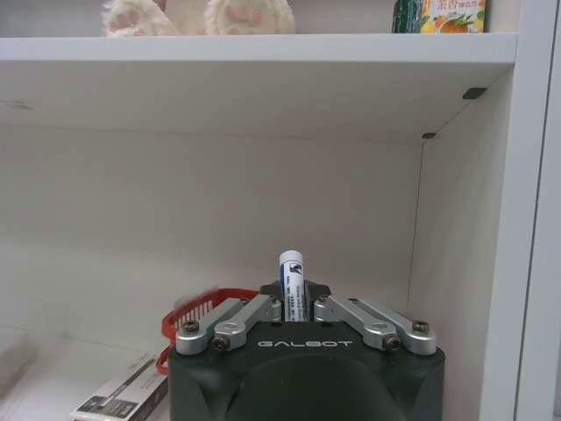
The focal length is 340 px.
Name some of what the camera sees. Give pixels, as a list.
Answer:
- blue label (291,282)

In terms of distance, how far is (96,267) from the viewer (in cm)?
49.8

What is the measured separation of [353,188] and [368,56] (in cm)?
24.2

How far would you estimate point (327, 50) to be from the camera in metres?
0.200

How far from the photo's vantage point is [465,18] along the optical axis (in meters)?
0.243

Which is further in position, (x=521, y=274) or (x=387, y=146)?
(x=387, y=146)

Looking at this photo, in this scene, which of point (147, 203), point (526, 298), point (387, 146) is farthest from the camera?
point (147, 203)

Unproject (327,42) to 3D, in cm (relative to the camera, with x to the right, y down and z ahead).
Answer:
(3.0, -10.0, 20.0)

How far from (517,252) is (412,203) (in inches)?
9.32

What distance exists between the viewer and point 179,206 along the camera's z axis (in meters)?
0.472

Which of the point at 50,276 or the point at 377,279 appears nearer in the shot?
the point at 377,279

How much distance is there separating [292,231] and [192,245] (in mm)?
139

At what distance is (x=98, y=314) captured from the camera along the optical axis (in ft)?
1.635

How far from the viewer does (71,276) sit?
0.508m

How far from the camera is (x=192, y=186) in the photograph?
46.8cm

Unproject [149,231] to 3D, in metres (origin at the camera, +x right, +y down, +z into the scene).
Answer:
(-0.177, 0.026, 0.480)

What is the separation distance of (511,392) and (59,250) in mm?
558

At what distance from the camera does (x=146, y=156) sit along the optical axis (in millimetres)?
476
